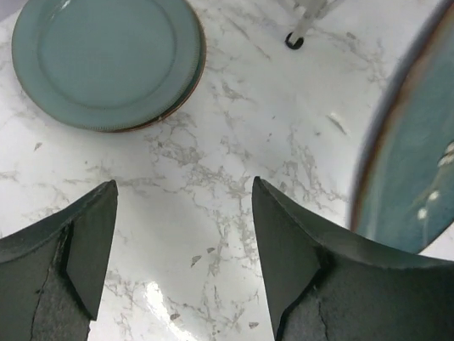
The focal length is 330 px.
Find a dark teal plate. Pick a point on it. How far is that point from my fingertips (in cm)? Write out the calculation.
Where the fingertips would meet: pixel (183, 188), depth ≈ 14.9 cm
Dark teal plate: pixel (108, 42), depth ≈ 40.8 cm
Ahead = object depth − fingertip depth = 40.8 − 14.9 = 25.9 cm
Right of the fingertips ≈ -9.6 cm
Down from the fingertips ≈ -14.6 cm
Straight-line distance = √(ahead² + right² + down²) = √(25.9² + (-9.6)² + (-14.6)²) = 31.2 cm
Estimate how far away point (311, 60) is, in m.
0.439
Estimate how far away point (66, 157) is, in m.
0.396
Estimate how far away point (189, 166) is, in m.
0.399
